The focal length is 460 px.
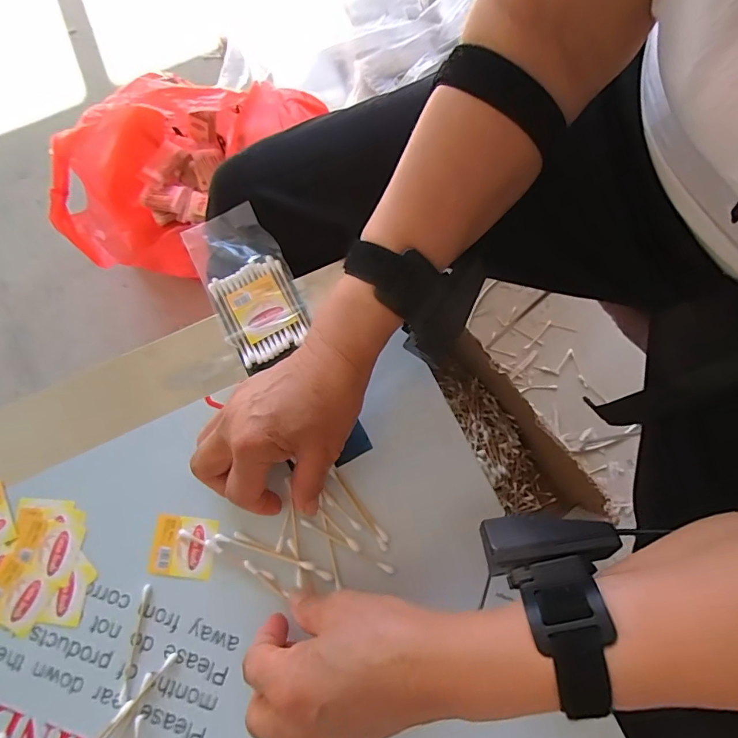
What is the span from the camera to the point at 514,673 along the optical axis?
20.9 centimetres

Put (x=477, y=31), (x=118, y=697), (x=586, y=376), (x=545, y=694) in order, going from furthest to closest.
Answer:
(x=586, y=376), (x=118, y=697), (x=477, y=31), (x=545, y=694)

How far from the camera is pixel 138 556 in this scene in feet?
1.046

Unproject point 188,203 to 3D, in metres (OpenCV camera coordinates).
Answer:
(-0.318, -0.292, 0.811)

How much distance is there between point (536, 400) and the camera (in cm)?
79.7

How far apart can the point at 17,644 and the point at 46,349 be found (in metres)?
0.652

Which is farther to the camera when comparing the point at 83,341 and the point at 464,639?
the point at 83,341

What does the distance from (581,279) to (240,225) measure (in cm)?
26.4

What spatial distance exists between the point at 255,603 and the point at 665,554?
0.814ft

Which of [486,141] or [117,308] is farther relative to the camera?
[117,308]

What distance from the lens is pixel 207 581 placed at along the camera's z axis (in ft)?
1.038

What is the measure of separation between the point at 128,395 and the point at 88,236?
530 millimetres

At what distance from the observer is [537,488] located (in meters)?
0.745

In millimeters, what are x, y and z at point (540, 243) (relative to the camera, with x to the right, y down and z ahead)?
(126, -92, 338)

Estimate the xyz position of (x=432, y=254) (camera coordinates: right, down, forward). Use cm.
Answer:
(3.7, -6.6, 26.7)

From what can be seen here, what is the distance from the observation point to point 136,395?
1.122ft

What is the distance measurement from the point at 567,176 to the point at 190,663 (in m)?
0.412

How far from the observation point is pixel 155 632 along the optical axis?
1.013 ft

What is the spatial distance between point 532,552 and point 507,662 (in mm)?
60

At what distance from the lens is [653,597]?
0.202m

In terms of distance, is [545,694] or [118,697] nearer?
[545,694]

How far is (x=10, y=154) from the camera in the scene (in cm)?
91.5

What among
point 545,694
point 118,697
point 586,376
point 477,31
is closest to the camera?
point 545,694
